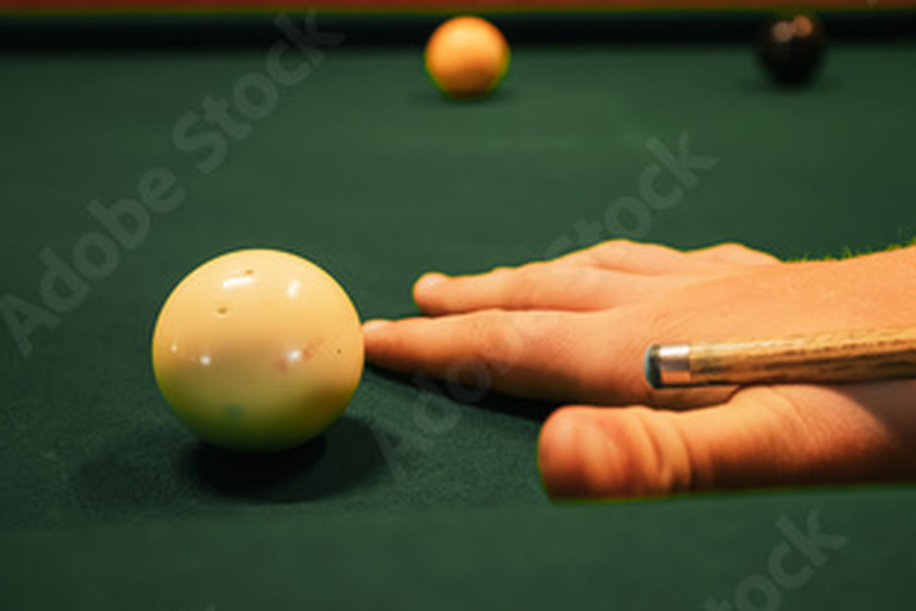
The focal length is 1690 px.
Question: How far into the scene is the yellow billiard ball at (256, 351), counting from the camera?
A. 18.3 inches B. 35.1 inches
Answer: A

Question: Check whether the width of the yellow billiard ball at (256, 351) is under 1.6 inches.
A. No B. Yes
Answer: A

